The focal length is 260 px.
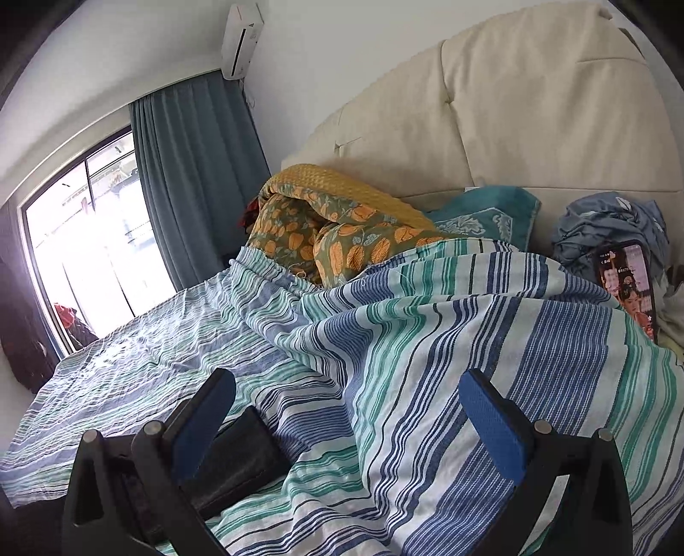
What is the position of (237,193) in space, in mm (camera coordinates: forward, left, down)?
(2201, 1001, -937)

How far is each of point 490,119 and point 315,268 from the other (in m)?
0.51

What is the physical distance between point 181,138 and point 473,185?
8.053ft

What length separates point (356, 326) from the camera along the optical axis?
0.817ft

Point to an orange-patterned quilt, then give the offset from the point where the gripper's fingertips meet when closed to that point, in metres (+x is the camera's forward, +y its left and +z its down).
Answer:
(342, 227), offset (0.237, 0.004, -0.131)

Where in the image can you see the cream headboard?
(535, 107)

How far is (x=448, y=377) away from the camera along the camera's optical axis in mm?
155

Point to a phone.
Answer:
(626, 286)

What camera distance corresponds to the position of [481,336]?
0.14 m

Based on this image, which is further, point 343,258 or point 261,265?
point 261,265

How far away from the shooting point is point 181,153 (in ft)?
5.73

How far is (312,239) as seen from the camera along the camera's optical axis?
2.314 feet

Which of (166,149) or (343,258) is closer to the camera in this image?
(343,258)

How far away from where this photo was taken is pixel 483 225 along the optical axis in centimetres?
38.7

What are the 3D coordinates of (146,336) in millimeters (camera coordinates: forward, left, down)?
(897, 860, 184)

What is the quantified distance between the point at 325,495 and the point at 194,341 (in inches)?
25.05

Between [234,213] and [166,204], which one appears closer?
[166,204]

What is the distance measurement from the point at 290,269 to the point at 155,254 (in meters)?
2.27

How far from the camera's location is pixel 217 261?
2.04 metres

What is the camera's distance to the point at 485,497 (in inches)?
3.73
